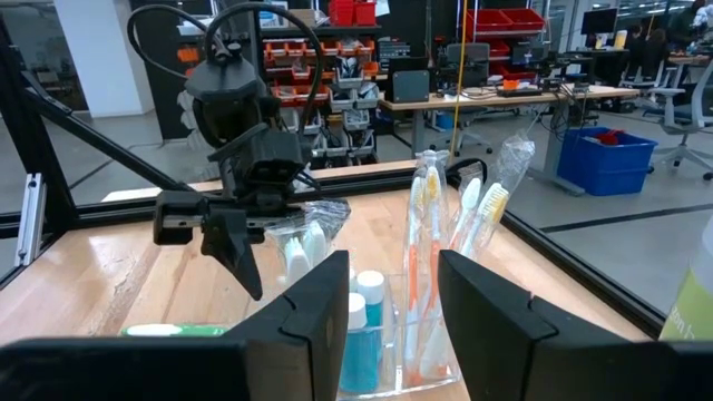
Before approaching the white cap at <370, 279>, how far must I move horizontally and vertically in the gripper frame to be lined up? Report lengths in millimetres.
Move the gripper 2 mm left and 114 mm down.
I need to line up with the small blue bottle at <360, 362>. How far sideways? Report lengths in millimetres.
Roughly 10 mm left.
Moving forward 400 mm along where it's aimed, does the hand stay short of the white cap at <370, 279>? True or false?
false
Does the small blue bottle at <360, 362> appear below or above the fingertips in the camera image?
In the camera image, the small blue bottle at <360, 362> is below the fingertips.
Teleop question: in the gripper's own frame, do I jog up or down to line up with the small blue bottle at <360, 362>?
Move the gripper down.
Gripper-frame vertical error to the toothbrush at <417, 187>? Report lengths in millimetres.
Move the gripper 52 mm down.
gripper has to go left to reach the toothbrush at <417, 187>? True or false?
false
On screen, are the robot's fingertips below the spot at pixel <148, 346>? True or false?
False.
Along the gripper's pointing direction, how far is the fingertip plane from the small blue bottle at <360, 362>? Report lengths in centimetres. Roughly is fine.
About 13 cm along the axis.
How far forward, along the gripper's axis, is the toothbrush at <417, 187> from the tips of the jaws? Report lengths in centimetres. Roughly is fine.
Roughly 23 cm ahead of the tips.
